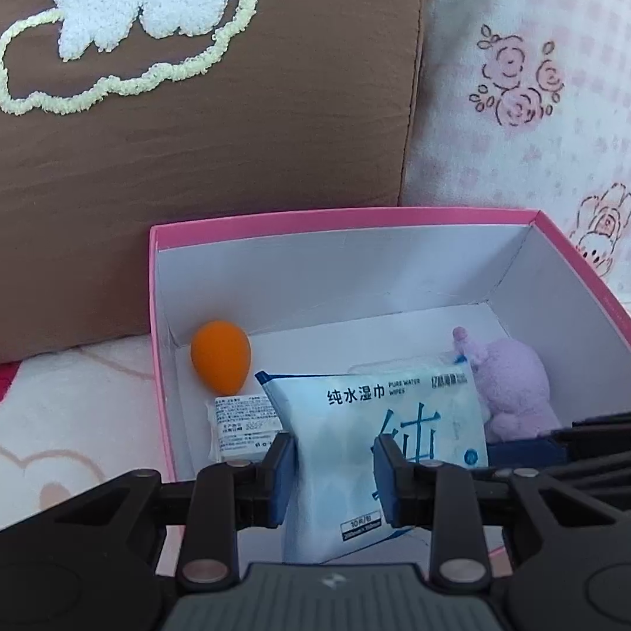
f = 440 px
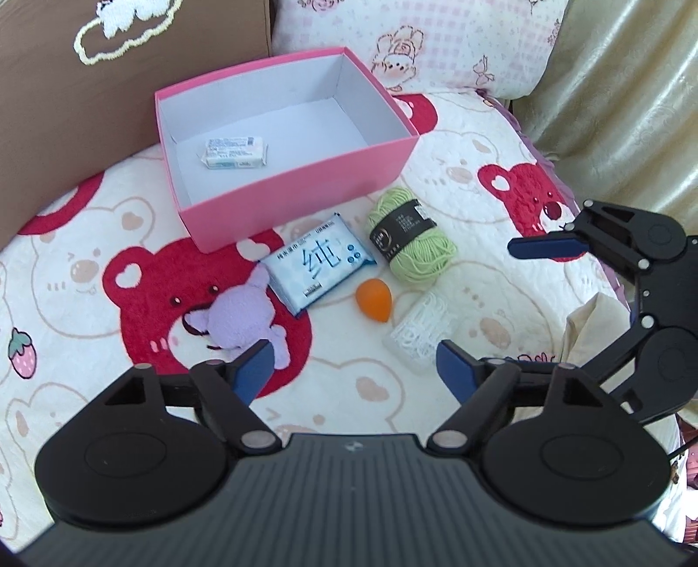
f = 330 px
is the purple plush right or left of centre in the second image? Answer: Left
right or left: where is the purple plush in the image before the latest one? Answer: Right
